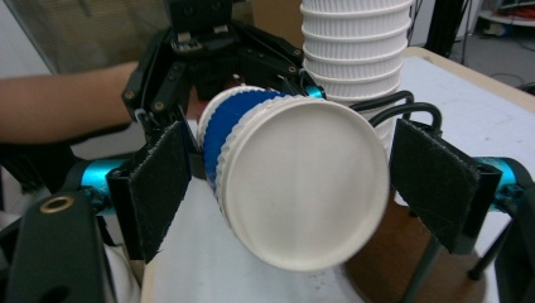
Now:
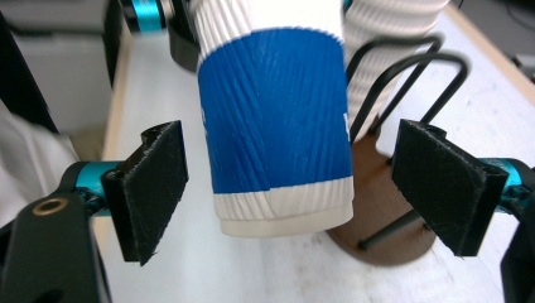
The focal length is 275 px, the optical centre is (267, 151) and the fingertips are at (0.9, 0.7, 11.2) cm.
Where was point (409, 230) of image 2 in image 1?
[453, 283]
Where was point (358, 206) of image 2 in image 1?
[391, 265]
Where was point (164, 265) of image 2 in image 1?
out of view
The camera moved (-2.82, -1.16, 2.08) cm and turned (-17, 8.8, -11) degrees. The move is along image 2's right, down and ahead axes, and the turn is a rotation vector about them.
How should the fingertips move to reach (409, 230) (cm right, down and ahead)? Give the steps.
Match in image 1: (453, 283)
Lens distortion: small
Without the rotation = (453, 283) rotated by (17, -8.8, 11) degrees = (367, 210)
Disparity in x = 367 - 409 = -42 px
Pixels from centre = 367 - 267 = 100 px
Depth = (focal length · move right - pixels from centre · move ahead) / disparity = (275 · (-2.82) - 100 · 2.08) / (-42) = (-775.5 - 208) / (-42) = -983.5 / (-42) = 23.4 cm
Right of the camera = (x - centre x) · depth / focal length = (409 - 267) · 23.4 / 275 = 12.1 cm
Down from the camera = (y - centre y) · depth / focal length = (230 - 151) · 23.4 / 275 = 6.7 cm
From the fingertips = (right, down, depth) - fingertips = (12.1, 6.7, 23.4) - (0.9, 0.7, 11.2) = (11.2, 6.0, 12.2) cm
Between the fingers? no
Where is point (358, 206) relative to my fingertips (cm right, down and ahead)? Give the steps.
Match in image 1: (391, 265)
Lens distortion: small
Without the rotation = (391, 265) rotated by (17, -8.8, 11) degrees = (322, 189)
Disparity in x = 322 - 358 = -36 px
Pixels from centre = 322 - 267 = 55 px
Depth = (focal length · move right - pixels from centre · move ahead) / disparity = (275 · (-2.82) - 55 · 2.08) / (-36) = (-775.5 - 114.4) / (-36) = -889.9 / (-36) = 24.7 cm
Right of the camera = (x - centre x) · depth / focal length = (358 - 267) · 24.7 / 275 = 8.2 cm
Down from the camera = (y - centre y) · depth / focal length = (206 - 151) · 24.7 / 275 = 4.9 cm
From the fingertips = (right, down, depth) - fingertips = (8.2, 4.9, 24.7) - (0.9, 0.7, 11.2) = (7.3, 4.2, 13.5) cm
Between the fingers? no
